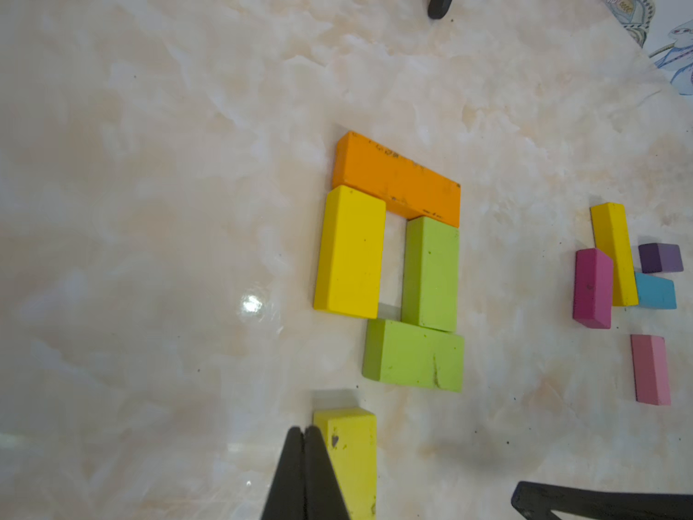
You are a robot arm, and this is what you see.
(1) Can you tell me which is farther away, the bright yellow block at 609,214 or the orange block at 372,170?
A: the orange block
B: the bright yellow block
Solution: B
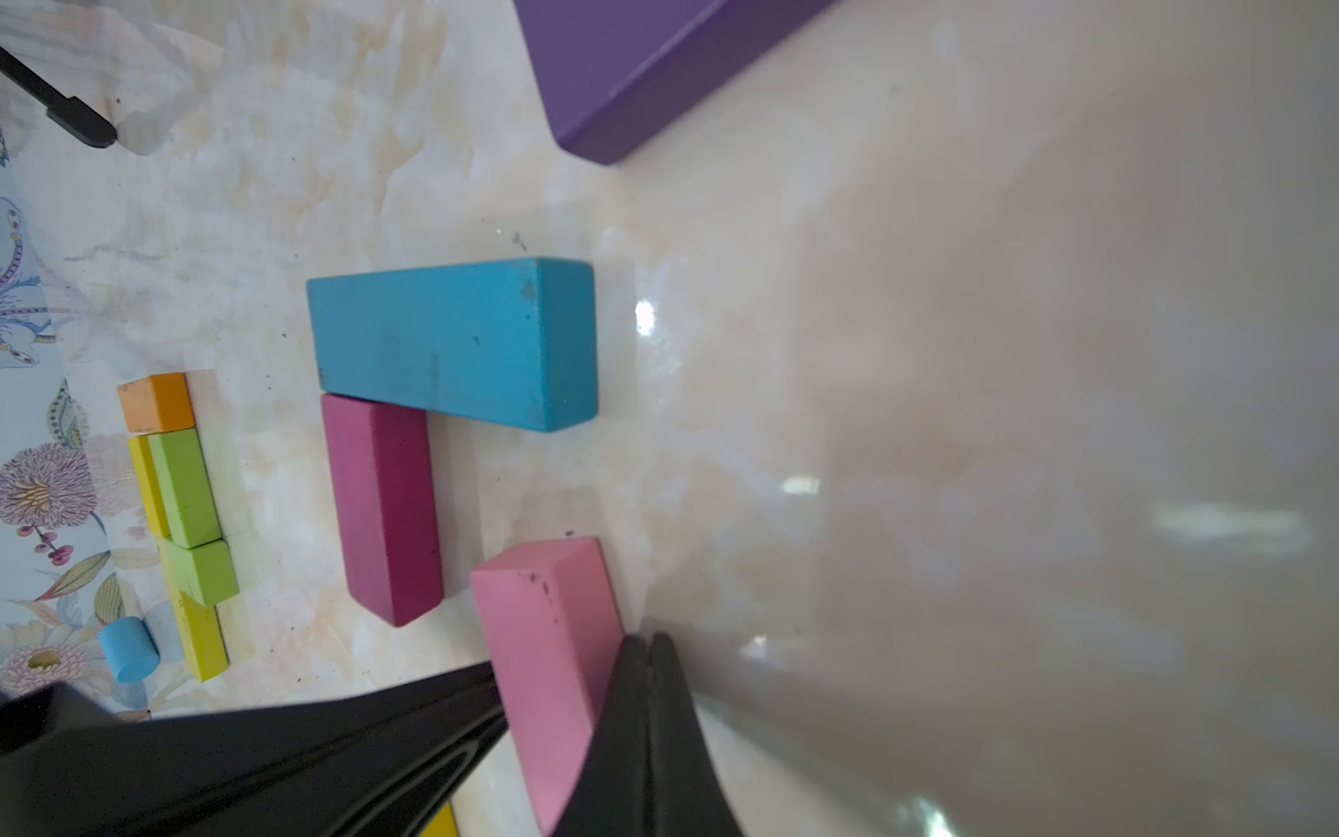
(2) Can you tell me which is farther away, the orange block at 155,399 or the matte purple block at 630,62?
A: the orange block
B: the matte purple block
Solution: A
